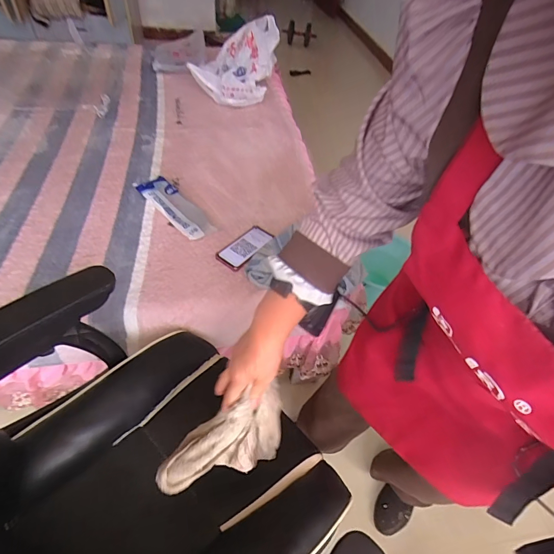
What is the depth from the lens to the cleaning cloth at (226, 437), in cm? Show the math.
Edges: (158, 488), (280, 395)
Actual size across the line of sight ≈ 21.6 cm
Size in the image = √((280 − 158)² + (488 − 395)²) = 153 px
Focal length ≈ 350 px
Distance from the camera = focal length × actual size ÷ size in the image = 350 × 21.6 ÷ 153 = 49.4 cm
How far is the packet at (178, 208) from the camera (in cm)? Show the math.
Edges: (148, 180), (204, 236)
Actual size across the line of sight ≈ 23.0 cm
Size in the image = √((204 − 148)² + (236 − 180)²) = 79 px
Distance from the camera = focal length × actual size ÷ size in the image = 350 × 23.0 ÷ 79 = 101.9 cm
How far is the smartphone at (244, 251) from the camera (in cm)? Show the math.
Edges: (224, 264), (264, 230)
Actual size across the line of sight ≈ 14.2 cm
Size in the image = √((264 − 224)² + (264 − 230)²) = 52 px
Distance from the camera = focal length × actual size ÷ size in the image = 350 × 14.2 ÷ 52 = 95.6 cm
